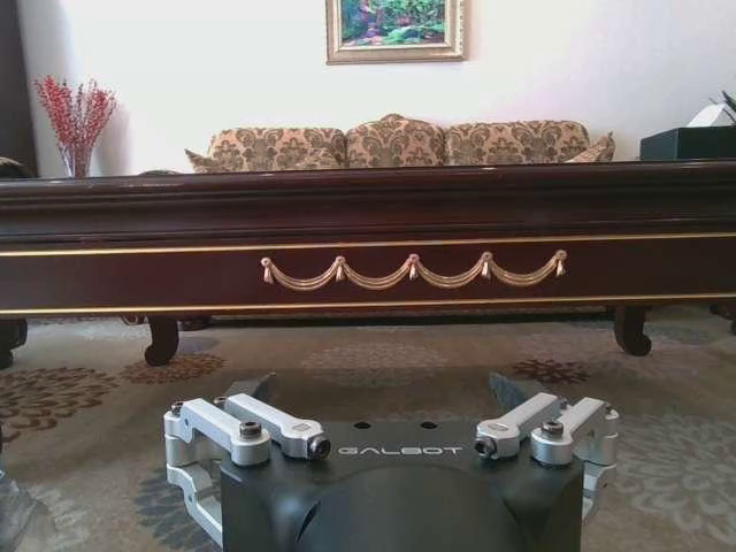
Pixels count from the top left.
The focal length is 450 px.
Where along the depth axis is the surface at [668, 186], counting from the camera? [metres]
About 0.63 metres.
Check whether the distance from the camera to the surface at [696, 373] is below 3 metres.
Yes.
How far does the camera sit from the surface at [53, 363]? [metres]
About 1.45 metres.
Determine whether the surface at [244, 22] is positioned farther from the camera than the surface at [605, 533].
Yes.
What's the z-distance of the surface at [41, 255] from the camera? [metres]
About 0.68 metres.
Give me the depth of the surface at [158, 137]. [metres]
About 2.69 metres.
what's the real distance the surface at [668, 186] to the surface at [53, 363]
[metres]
About 1.70 metres.
